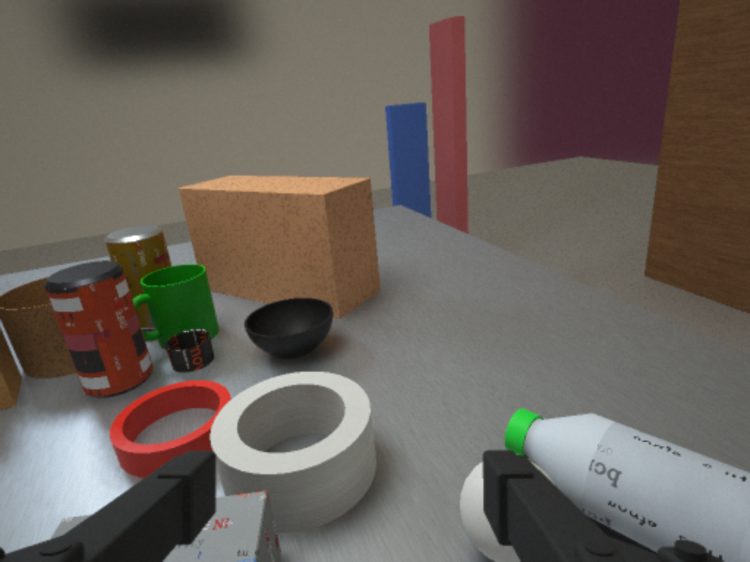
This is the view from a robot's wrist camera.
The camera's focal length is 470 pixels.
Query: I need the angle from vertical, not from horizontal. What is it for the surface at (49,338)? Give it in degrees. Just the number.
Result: 0
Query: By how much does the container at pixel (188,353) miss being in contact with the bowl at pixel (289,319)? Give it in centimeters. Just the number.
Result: 4.0
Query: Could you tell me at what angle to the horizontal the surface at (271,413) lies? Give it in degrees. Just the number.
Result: 90
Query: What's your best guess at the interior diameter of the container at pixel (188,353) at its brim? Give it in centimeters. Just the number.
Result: 4.4
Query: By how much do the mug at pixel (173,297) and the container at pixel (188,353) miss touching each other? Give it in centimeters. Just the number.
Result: 1.1
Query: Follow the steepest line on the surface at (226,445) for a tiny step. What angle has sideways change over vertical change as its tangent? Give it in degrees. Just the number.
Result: 90
